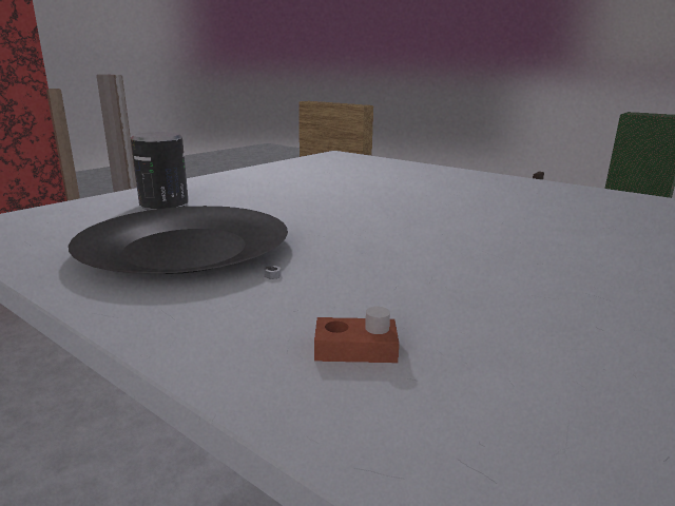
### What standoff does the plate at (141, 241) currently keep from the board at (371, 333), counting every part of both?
14 centimeters

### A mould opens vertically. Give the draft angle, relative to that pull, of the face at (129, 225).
70 degrees

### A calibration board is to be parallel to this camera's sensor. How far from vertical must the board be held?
21 degrees

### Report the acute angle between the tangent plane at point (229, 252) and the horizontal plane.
3 degrees

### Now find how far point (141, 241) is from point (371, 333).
36 centimeters

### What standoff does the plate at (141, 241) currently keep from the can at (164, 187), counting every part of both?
6 centimeters

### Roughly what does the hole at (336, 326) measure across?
2 centimeters

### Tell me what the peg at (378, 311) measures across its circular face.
2 centimeters

